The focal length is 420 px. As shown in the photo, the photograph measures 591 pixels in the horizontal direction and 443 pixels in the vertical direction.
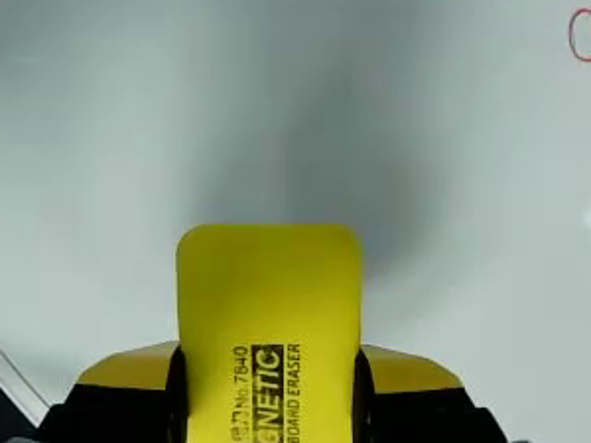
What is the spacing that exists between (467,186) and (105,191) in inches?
6.27

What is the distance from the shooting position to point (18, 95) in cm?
15.9

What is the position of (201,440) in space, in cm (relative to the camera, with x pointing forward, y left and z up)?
(9.3, 2.3, -5.6)

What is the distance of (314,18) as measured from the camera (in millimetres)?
169

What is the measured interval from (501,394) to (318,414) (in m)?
0.138

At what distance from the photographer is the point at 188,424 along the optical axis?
0.307 ft

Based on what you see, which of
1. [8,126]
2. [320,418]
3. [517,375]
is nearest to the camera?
[320,418]

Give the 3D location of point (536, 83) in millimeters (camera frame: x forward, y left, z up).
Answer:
(179, -125, 66)

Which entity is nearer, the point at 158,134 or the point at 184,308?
the point at 184,308

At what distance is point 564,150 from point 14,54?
0.929ft

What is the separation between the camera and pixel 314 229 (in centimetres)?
10.4

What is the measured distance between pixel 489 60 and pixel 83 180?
19.8cm

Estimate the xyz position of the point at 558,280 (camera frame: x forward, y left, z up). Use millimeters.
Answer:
(182, -135, -34)

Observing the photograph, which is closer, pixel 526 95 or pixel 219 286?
pixel 219 286

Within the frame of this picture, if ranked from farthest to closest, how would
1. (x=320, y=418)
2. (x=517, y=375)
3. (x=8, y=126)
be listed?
(x=517, y=375) > (x=8, y=126) > (x=320, y=418)

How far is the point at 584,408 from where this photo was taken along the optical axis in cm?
18.6

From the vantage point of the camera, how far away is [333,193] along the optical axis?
17.1 centimetres

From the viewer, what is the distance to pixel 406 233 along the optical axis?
0.174 meters

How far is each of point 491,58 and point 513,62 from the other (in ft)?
0.044

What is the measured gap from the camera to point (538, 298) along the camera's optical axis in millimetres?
181

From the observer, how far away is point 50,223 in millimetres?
161

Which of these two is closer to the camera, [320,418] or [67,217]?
[320,418]
